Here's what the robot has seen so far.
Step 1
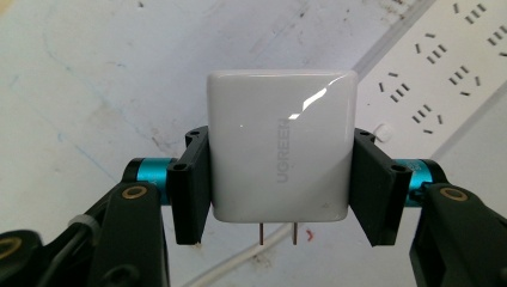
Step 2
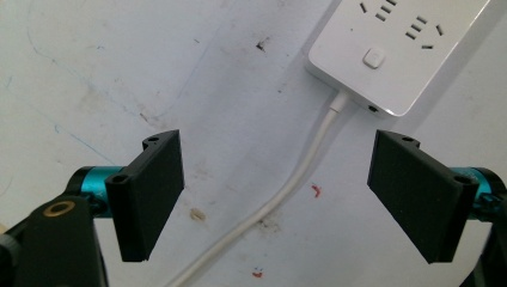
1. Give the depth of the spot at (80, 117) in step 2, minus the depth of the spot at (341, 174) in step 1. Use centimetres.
16.2 centimetres.
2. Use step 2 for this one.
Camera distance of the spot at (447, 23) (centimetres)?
18.2 centimetres.
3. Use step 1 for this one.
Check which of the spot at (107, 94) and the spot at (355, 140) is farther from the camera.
The spot at (107, 94).
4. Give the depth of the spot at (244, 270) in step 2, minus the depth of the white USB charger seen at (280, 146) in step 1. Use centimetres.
15.6 centimetres.
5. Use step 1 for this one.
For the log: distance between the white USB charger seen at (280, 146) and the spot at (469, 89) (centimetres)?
21.1 centimetres.
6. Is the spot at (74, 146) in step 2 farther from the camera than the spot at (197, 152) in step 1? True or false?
True.
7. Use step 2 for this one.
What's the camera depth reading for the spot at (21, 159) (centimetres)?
26.4 centimetres.
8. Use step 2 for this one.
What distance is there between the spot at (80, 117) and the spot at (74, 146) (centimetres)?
3.0 centimetres.
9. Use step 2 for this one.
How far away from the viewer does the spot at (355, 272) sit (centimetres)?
23.2 centimetres.
